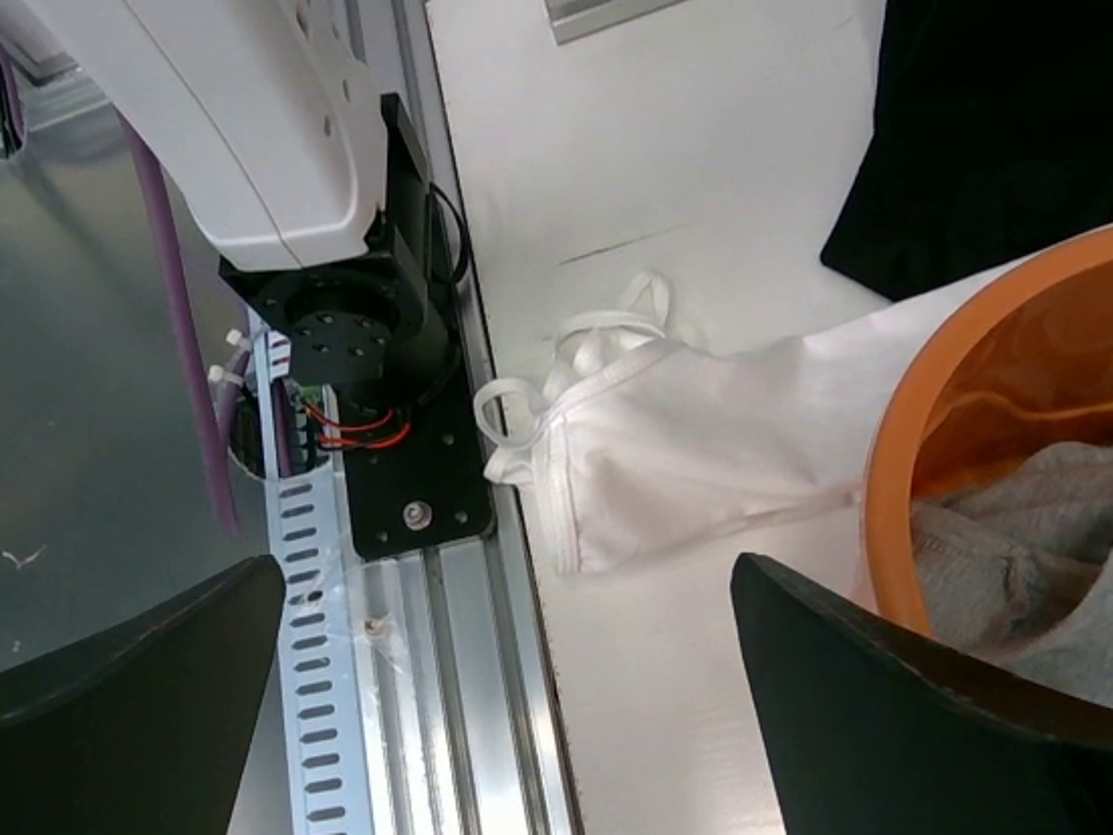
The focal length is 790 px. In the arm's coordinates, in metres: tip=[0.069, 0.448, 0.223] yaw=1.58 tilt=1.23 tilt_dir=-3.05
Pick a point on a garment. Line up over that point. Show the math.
Garment: pixel (1035, 561)
Spot straight below the gripper: (621, 680)
Error right in the picture ≈ 0.126 m
Error up in the picture ≈ 0.018 m
Picture right, in the arm's axes = (cos(yaw), sin(yaw)) = (cos(1.58), sin(1.58)) = (-0.009, 1.000)
Picture up, in the arm's axes = (-sin(yaw), cos(yaw)) = (-1.000, -0.009)
Move = error right · picture right + error up · picture up = 0.126 · (-0.009, 1.000) + 0.018 · (-1.000, -0.009) = (-0.019, 0.126) m
Target = tip + move = (0.069, 0.448) + (-0.019, 0.126) = (0.050, 0.574) m
Distance to move = √((-0.019)² + 0.126²) = 0.127 m
Lined up before the move (within 0.02 m)? 0.127 ≥ 0.02, so no
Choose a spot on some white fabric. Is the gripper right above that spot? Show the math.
White fabric: pixel (658, 444)
Spot straight below the gripper: (621, 680)
Error right in the picture ≈ 0.025 m
Error up in the picture ≈ 0.082 m
Picture right, in the arm's axes = (cos(yaw), sin(yaw)) = (cos(1.58), sin(1.58)) = (-0.009, 1.000)
Picture up, in the arm's axes = (-sin(yaw), cos(yaw)) = (-1.000, -0.009)
Move = error right · picture right + error up · picture up = 0.025 · (-0.009, 1.000) + 0.082 · (-1.000, -0.009) = (-0.082, 0.024) m
Target = tip + move = (0.069, 0.448) + (-0.082, 0.024) = (-0.013, 0.472) m
Distance to move = √((-0.082)² + 0.024²) = 0.085 m
Lined up (within 0.02 m)? 0.085 ≥ 0.02, so no
